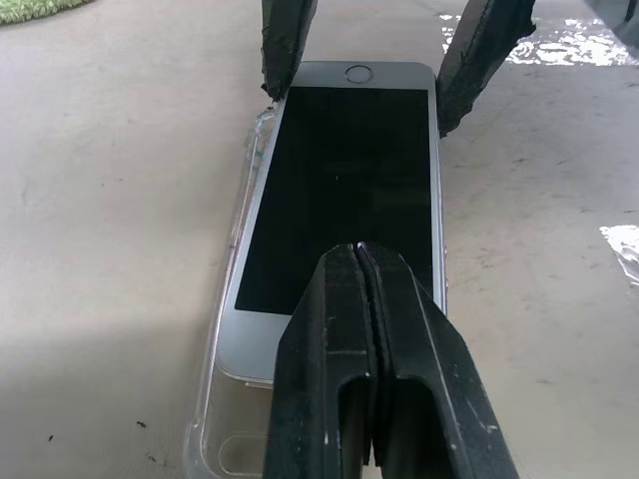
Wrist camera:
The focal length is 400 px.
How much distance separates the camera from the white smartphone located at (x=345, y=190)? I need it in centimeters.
About 11.8 centimeters.
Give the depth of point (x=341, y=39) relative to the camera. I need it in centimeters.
About 18.7 centimeters from the camera.
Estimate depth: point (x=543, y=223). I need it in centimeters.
The camera is 12.6 centimeters from point (x=543, y=223).
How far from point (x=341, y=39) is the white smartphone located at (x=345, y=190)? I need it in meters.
Approximately 0.107 meters.
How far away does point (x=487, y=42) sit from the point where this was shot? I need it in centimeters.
Roughly 11.6 centimeters.
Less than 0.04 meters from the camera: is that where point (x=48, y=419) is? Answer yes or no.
no
